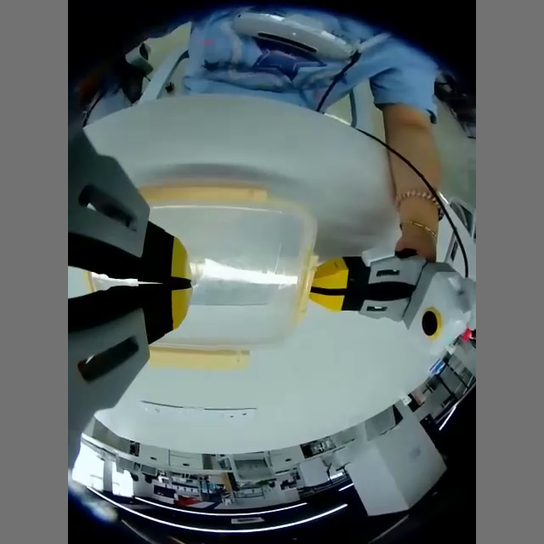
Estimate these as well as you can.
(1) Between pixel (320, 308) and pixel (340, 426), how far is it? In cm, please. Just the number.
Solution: 89.9
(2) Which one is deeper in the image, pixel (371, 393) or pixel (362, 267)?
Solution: pixel (371, 393)
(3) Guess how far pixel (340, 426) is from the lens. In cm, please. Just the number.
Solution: 67.7
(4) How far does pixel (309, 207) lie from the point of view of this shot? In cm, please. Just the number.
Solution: 19.6
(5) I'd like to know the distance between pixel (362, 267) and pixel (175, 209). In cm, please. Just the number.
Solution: 19.7
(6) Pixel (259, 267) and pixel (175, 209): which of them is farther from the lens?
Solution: pixel (259, 267)
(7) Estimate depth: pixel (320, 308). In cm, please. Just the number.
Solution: 26.2
